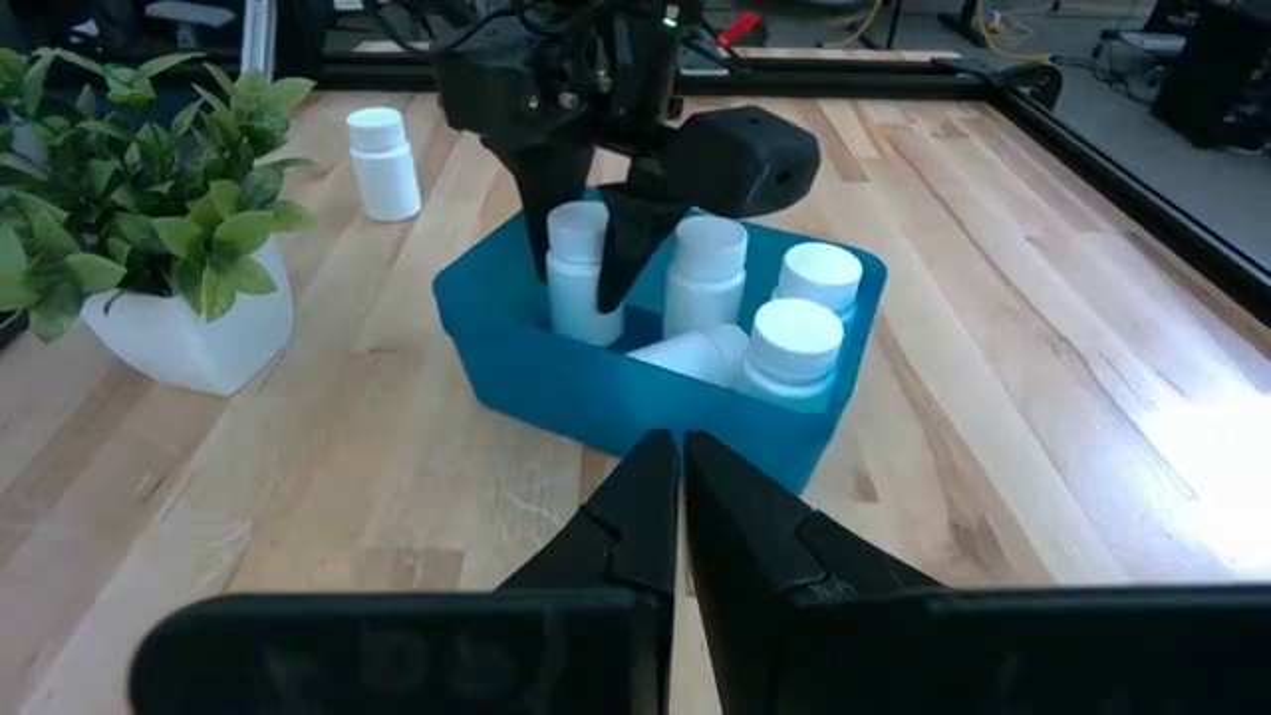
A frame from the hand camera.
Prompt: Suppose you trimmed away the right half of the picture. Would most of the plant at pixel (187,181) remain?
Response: yes

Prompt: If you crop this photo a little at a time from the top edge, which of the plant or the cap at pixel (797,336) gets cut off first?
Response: the plant

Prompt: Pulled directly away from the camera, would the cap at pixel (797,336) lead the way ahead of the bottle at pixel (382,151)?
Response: no

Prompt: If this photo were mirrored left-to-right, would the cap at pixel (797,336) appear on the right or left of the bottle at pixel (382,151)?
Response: left

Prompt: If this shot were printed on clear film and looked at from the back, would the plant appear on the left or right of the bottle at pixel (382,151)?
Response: right

